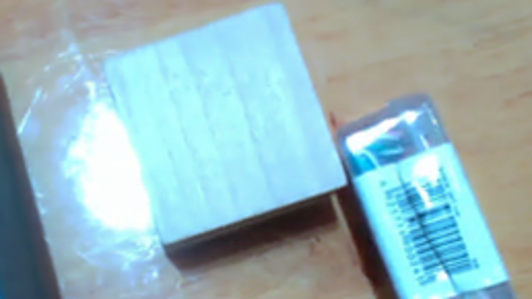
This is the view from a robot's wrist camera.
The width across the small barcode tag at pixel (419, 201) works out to 0.024 metres.
